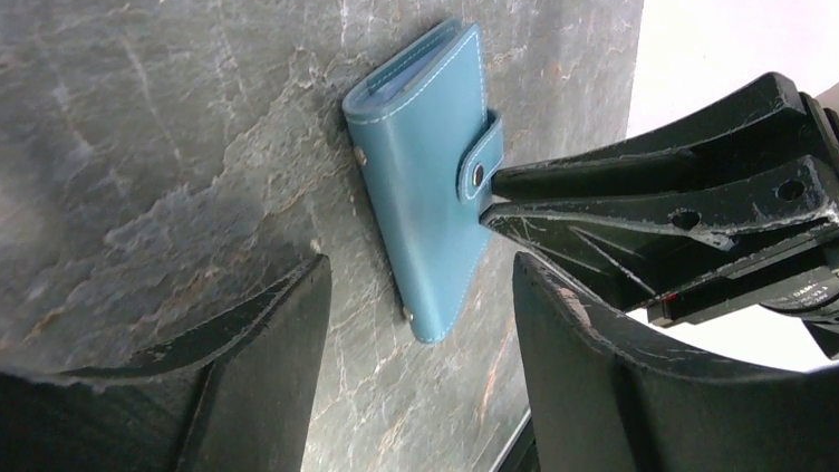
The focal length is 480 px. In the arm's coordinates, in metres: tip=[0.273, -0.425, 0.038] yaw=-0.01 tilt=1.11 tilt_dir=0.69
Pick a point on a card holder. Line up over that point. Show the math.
Card holder: at (425, 131)
Going straight down, the gripper lands at: (350, 249)
Error right in the picture ≈ 0.016 m
Error up in the picture ≈ 0.039 m
Picture right, in the arm's axes = (cos(yaw), sin(yaw)) = (cos(-0.01), sin(-0.01)) = (1.000, -0.010)
Picture up, in the arm's axes = (-sin(yaw), cos(yaw)) = (0.010, 1.000)
Move = error right × picture right + error up × picture up = 0.016 × (1.000, -0.010) + 0.039 × (0.010, 1.000) = (0.016, 0.039) m
New position = tip + move = (0.273, -0.425) + (0.016, 0.039) = (0.289, -0.386) m
Distance to move = √(0.016² + 0.039²) = 0.042 m
Already lined up (within 0.02 m)? 0.042 ≥ 0.02, so no
